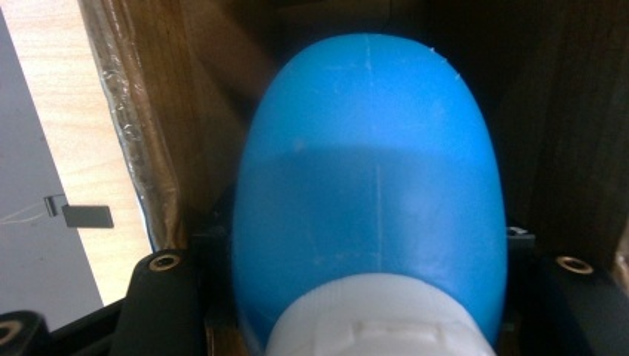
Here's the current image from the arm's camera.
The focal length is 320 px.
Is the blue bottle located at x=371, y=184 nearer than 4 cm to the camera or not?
nope
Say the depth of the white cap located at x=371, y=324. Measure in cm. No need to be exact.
approx. 5 cm
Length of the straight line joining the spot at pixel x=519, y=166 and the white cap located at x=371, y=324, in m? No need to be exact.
approx. 0.08 m
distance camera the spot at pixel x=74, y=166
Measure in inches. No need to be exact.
approx. 11 in
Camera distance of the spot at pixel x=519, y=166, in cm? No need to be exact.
approx. 10 cm
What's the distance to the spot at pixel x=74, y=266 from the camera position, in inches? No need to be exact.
approx. 43 in
